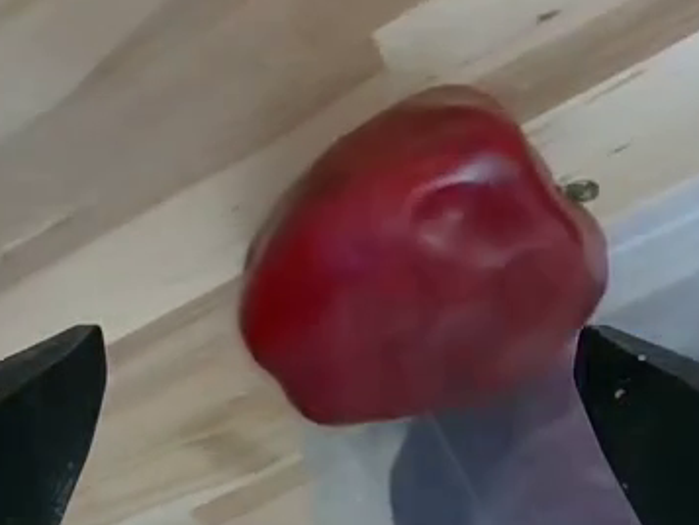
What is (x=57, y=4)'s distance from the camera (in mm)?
131

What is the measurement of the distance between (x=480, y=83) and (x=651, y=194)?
0.245 ft

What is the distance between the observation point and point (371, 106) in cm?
16.5

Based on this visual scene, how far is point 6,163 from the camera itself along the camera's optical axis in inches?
5.87

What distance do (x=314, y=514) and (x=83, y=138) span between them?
7.30 inches

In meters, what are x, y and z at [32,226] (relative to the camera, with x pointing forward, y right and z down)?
(0.161, -0.084, -0.010)

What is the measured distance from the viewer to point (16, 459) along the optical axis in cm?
7.6

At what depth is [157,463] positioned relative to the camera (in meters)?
0.227

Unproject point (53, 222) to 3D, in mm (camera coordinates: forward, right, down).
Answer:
(162, -79, -11)

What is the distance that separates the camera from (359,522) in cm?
27.7

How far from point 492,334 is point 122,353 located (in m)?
0.117

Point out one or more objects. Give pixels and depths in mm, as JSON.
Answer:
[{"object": "red apple", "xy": [419, 253], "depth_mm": 124}]

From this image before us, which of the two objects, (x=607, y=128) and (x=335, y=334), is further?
(x=607, y=128)

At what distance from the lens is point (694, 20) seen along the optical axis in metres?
0.173

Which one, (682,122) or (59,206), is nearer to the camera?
(59,206)

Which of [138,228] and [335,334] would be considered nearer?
[335,334]

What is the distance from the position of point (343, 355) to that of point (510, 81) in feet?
0.285

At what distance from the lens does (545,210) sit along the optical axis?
0.125 m
